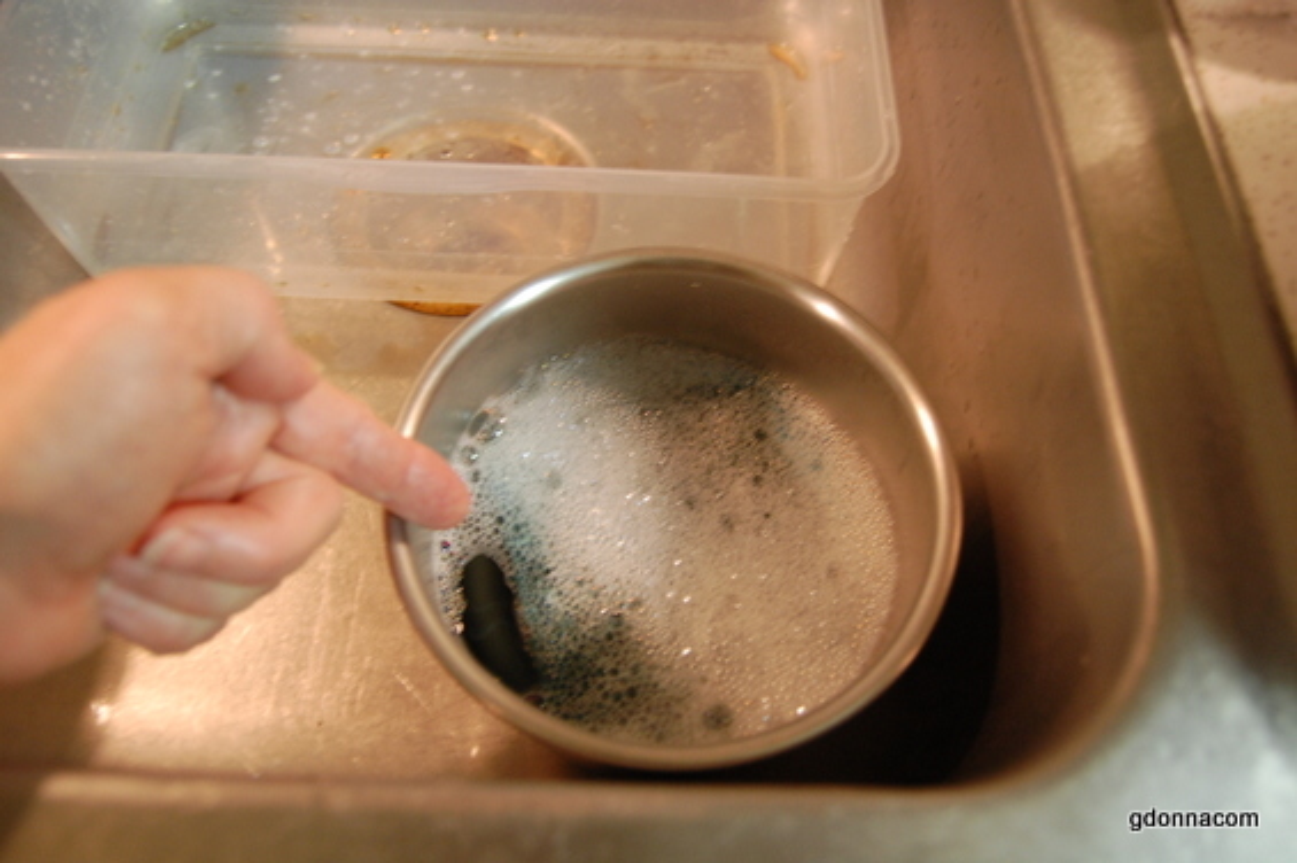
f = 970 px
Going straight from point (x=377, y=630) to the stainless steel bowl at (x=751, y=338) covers 132 mm.
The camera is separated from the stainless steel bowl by 271 mm.
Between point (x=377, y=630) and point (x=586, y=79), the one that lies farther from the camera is point (x=586, y=79).
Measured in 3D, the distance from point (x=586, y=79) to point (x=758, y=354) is 135 mm.
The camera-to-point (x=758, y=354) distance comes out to 275 mm.
